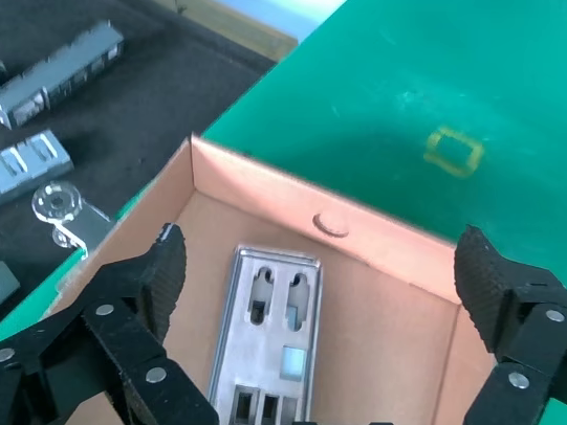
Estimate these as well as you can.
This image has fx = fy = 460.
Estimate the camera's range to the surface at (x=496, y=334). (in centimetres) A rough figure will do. roughly 13cm
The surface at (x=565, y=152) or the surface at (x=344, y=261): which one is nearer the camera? the surface at (x=344, y=261)
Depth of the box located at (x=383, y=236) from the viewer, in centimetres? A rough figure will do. roughly 24cm
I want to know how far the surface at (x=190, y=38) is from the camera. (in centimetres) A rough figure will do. roughly 48cm
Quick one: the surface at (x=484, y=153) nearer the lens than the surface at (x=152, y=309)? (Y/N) N
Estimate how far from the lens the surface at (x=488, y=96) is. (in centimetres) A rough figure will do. roughly 37cm
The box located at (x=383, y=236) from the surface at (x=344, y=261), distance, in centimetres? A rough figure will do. roughly 4cm
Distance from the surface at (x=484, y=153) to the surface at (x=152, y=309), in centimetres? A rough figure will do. roughly 29cm
